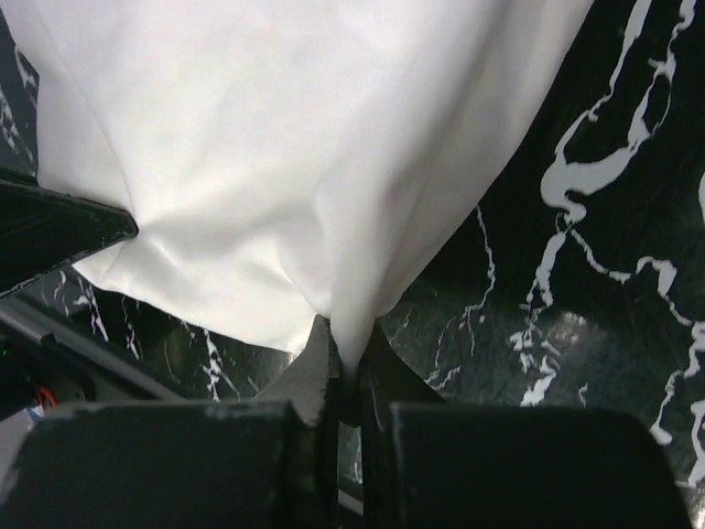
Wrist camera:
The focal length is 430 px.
How far does pixel (401, 205) lie from the point of view of this shot? No need to be exact. The camera is 14 cm from pixel (401, 205).
Pixel (596, 215) and pixel (224, 17): how much farther off is the second one? No need to be exact. It's 3 cm farther away.
Is pixel (95, 119) farther from the camera than pixel (452, 90), or is it the other way around? Pixel (95, 119) is deeper.
Determine whether pixel (53, 376) is positioned at a distance of less than 30 cm from the camera. Reply YES or NO. NO
Could you estimate how far pixel (173, 248) is from the camera? No need to be exact. The camera is 21 cm from pixel (173, 248).
Straight-line distance, pixel (452, 90) to pixel (173, 248)? No need to be exact. ~15 cm
